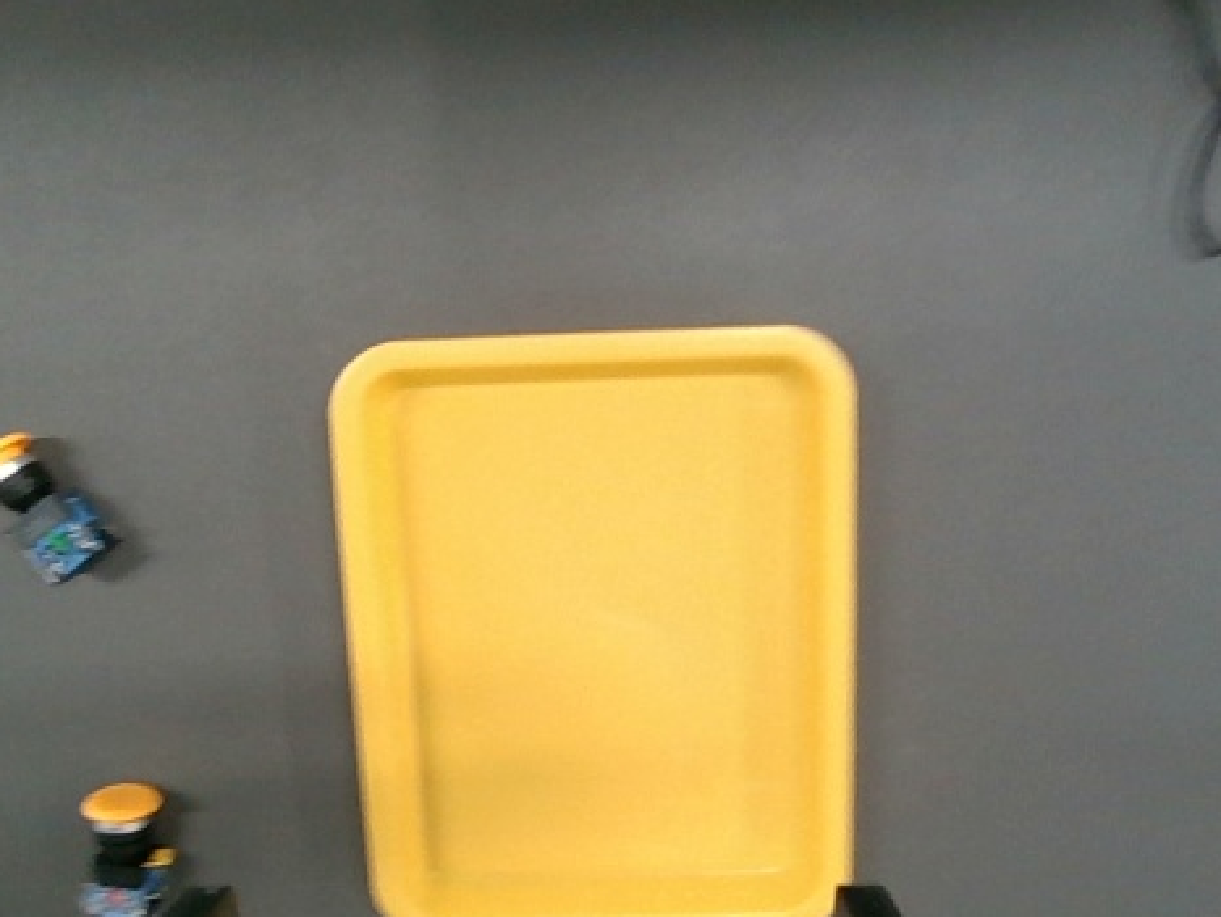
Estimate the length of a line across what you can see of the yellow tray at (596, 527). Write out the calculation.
Actual span ≈ 26.7 cm
Edges: (349, 641), (852, 629)
Span in pixels = √((852 − 349)² + (641 − 629)²) = 503 px
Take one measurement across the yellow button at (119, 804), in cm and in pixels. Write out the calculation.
Actual span ≈ 4.4 cm
Edges: (82, 804), (163, 804)
Span in pixels = 163 − 82 = 81 px
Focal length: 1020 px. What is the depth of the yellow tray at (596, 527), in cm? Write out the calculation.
Depth = focal length × actual span / span in pixels = 1020 × 26.7 / 503 = 54.1 cm
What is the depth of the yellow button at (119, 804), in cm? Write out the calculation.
Depth = focal length × actual span / span in pixels = 1020 × 4.4 / 81 = 55.4 cm
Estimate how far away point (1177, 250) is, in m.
0.518
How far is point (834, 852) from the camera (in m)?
0.560
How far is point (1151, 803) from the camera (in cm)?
57.7
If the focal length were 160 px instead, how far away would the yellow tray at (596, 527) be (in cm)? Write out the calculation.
Depth = focal length × actual span / span in pixels = 160 × 26.7 / 503 = 8.5 cm
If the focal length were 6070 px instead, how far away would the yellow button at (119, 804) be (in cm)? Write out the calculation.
Depth = focal length × actual span / span in pixels = 6070 × 4.4 / 81 = 329.7 cm
